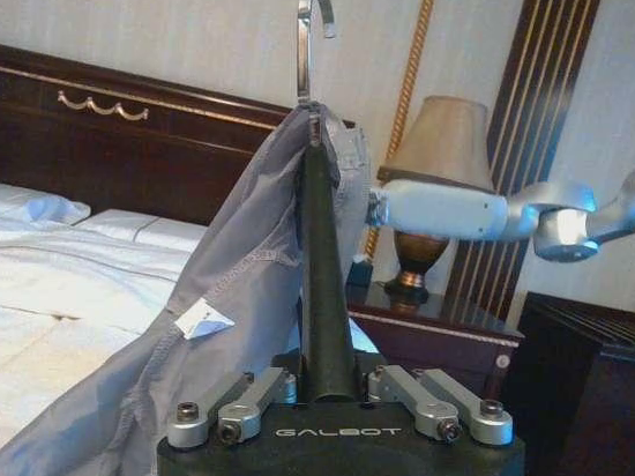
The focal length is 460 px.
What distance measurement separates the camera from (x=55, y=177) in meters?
1.771

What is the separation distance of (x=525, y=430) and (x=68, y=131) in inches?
84.65

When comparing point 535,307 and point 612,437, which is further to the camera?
point 535,307

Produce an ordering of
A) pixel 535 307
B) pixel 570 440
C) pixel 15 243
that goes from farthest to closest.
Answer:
1. pixel 535 307
2. pixel 570 440
3. pixel 15 243

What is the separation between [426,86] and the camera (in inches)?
74.03

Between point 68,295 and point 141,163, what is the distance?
3.568 ft

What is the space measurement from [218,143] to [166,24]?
498mm

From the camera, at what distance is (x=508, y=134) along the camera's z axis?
1.903 m

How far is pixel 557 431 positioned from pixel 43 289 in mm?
1699

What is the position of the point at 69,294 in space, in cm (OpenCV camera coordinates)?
(-45.5, 10.3, 81.1)

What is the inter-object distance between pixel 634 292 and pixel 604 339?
66.5 cm

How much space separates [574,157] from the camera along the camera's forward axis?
195.1cm

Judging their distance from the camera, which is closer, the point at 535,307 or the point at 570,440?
the point at 570,440

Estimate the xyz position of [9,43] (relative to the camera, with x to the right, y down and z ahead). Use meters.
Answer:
(-1.190, -0.753, 1.733)

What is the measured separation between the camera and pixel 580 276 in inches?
79.99

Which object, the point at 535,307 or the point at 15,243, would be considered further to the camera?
the point at 535,307

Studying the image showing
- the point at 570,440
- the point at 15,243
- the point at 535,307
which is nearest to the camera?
the point at 15,243

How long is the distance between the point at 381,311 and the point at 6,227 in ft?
3.477

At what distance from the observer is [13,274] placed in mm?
828

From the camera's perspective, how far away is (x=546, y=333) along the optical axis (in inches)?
70.80

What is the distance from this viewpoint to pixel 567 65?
1.875 meters

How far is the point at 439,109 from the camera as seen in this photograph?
1.617 meters

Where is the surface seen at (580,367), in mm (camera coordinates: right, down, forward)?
(916, 454, 1590)
